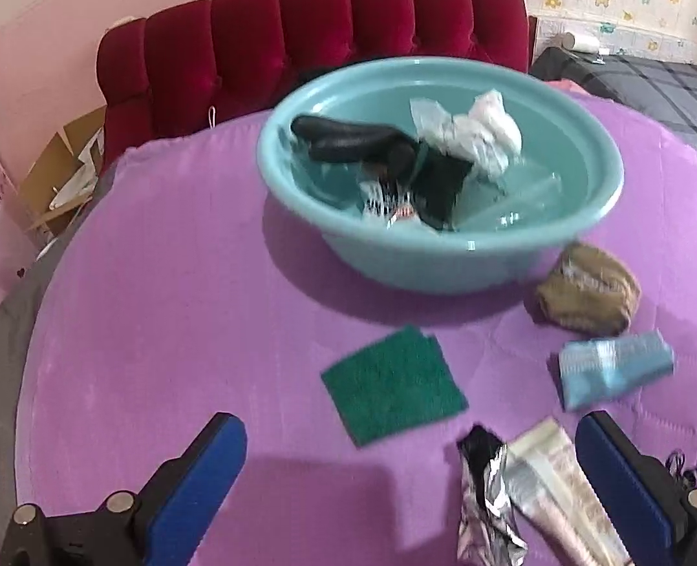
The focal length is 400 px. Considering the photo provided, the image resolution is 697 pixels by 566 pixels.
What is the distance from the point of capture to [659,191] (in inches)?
12.94

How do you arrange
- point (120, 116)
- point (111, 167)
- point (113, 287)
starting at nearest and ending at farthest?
point (113, 287), point (111, 167), point (120, 116)

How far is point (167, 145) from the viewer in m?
0.455

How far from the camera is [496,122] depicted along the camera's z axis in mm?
255

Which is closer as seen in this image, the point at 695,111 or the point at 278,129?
the point at 278,129

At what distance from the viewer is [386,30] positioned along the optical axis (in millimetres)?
917

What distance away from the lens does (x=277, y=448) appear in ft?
0.746

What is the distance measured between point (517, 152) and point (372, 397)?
0.203 meters

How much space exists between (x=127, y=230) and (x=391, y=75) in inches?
12.10

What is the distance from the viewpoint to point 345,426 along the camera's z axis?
0.225 metres

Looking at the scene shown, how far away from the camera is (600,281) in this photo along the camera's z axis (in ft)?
0.766

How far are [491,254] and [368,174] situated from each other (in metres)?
0.167

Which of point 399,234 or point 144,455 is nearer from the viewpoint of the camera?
point 399,234

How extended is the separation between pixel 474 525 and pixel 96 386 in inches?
11.11

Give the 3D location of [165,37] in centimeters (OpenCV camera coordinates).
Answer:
(-51.0, -64.4, 82.8)

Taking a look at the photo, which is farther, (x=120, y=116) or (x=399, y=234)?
(x=120, y=116)

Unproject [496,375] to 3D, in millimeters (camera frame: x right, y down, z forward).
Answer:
(96, 61, 242)

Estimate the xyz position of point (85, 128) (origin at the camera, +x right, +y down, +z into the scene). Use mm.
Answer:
(-893, -511, 1038)

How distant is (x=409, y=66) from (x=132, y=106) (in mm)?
881

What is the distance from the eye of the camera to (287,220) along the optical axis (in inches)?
13.83

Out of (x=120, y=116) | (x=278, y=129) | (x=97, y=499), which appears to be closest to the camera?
(x=97, y=499)

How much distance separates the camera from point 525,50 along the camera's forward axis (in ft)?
3.229

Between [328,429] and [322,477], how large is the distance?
0.031m
